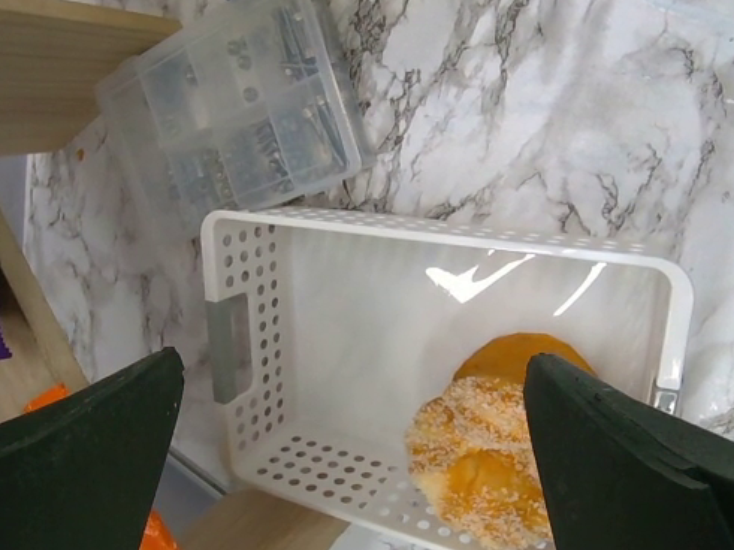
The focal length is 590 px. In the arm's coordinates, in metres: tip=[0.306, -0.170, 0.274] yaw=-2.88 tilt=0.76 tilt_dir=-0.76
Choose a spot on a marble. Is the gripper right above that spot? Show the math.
Marble: at (643, 84)
Going straight down, the gripper lands at: (530, 248)
Offset right in the picture ≈ 0.048 m
Offset up in the picture ≈ 0.090 m
Picture right, in the arm's axes = (cos(yaw), sin(yaw)) = (cos(-2.88), sin(-2.88)) = (-0.966, -0.259)
Picture up, in the arm's axes = (-sin(yaw), cos(yaw)) = (0.259, -0.966)
Move = offset right × picture right + offset up × picture up = 0.048 × (-0.966, -0.259) + 0.090 × (0.259, -0.966) = (-0.023, -0.099) m
New position = tip + move = (0.306, -0.170) + (-0.023, -0.099) = (0.283, -0.269) m
Length of the move = √((-0.023)² + (-0.099)²) = 0.102 m
Lined up (within 0.02 m)? 0.102 ≥ 0.02, so no
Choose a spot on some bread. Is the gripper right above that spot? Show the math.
Bread: at (468, 437)
Going straight down, the gripper lands at: (530, 248)
Offset right in the picture ≈ -0.024 m
Offset up in the picture ≈ -0.110 m
Picture right, in the arm's axes = (cos(yaw), sin(yaw)) = (cos(-2.88), sin(-2.88)) = (-0.966, -0.259)
Picture up, in the arm's axes = (-sin(yaw), cos(yaw)) = (0.259, -0.966)
Move = offset right × picture right + offset up × picture up = -0.024 × (-0.966, -0.259) + (-0.110) × (0.259, -0.966) = (-0.005, 0.112) m
New position = tip + move = (0.306, -0.170) + (-0.005, 0.112) = (0.301, -0.058) m
Length of the move = √((-0.005)² + 0.112²) = 0.112 m
Lined up (within 0.02 m)? 0.112 ≥ 0.02, so no
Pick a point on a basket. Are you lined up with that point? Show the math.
Basket: at (344, 316)
Going straight down, the gripper lands at: (530, 248)
Offset right in the picture ≈ -0.152 m
Offset up in the picture ≈ -0.073 m
Picture right, in the arm's axes = (cos(yaw), sin(yaw)) = (cos(-2.88), sin(-2.88)) = (-0.966, -0.259)
Picture up, in the arm's axes = (-sin(yaw), cos(yaw)) = (0.259, -0.966)
Move = offset right × picture right + offset up × picture up = -0.152 × (-0.966, -0.259) + (-0.073) × (0.259, -0.966) = (0.128, 0.110) m
New position = tip + move = (0.306, -0.170) + (0.128, 0.110) = (0.434, -0.060) m
Length of the move = √(0.128² + 0.110²) = 0.169 m
Lined up (within 0.02 m)? 0.169 ≥ 0.02, so no
